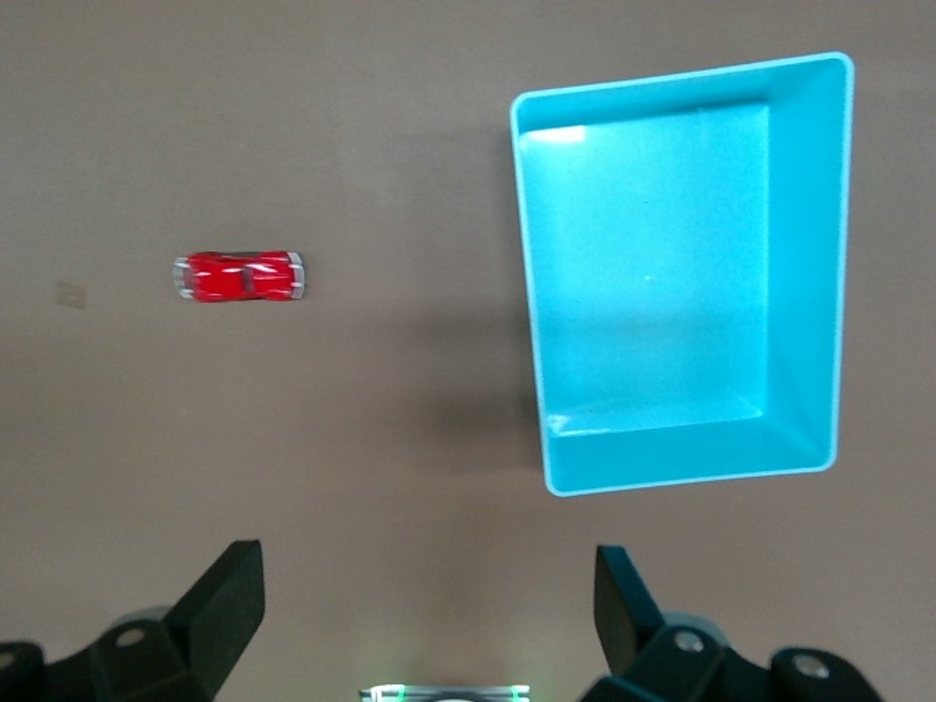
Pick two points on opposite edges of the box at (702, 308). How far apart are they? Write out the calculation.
True span ≈ 32.1 cm
Edges: (679, 74), (719, 479)
Apparent span = √((719 - 679)² + (479 - 74)²) = 407 px
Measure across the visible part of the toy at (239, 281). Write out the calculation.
True span ≈ 4.3 cm
Edges: (239, 253), (240, 301)
Apparent span = √((240 - 239)² + (301 - 253)²) = 48 px
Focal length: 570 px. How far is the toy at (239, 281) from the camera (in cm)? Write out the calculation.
Depth = focal length · true span / apparent span = 570 · 4.3 / 48 = 51.1 cm
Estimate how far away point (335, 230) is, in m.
0.527
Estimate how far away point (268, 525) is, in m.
0.602
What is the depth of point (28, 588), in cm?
62.8
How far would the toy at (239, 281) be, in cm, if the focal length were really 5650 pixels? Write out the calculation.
Depth = focal length · true span / apparent span = 5650 · 4.3 / 48 = 506.1 cm
